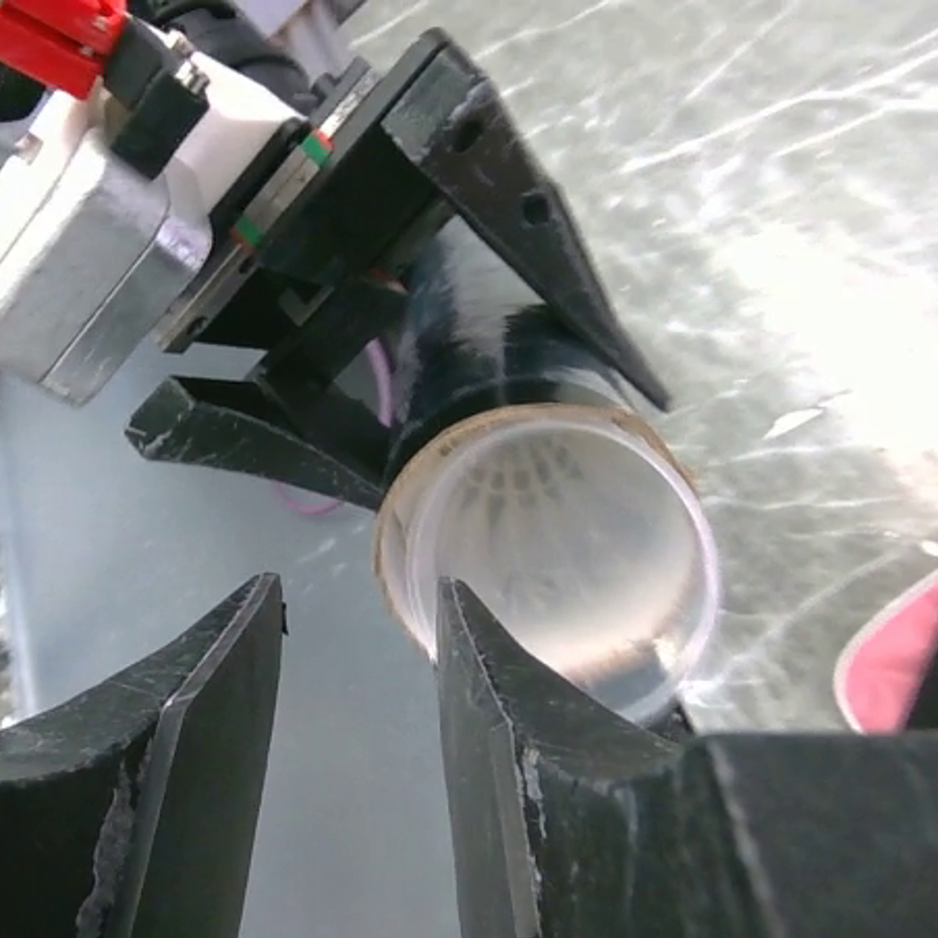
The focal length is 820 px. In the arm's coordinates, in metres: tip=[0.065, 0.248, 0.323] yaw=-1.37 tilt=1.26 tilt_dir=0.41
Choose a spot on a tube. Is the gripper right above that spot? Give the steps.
Tube: at (532, 492)
Going straight down, the gripper lands at: (735, 703)
Gap right in the image ≈ 0.018 m, ignoring height (the point only appears left of the landing spot because of the viewpoint)
Gap up in the image ≈ 0.028 m
Image right, in the arm's axes = (cos(yaw), sin(yaw)) = (cos(-1.37), sin(-1.37)) = (0.199, -0.980)
Image up, in the arm's axes = (-sin(yaw), cos(yaw)) = (0.980, 0.199)
Move = gap right × image right + gap up × image up = 0.018 × (0.199, -0.980) + 0.028 × (0.980, 0.199) = (0.031, -0.012) m
Target = tip + move = (0.065, 0.248) + (0.031, -0.012) = (0.096, 0.236) m
Distance to move = √(0.031² + (-0.012)²) = 0.033 m
Lined up (within 0.02 m)? 0.033 ≥ 0.02, so no
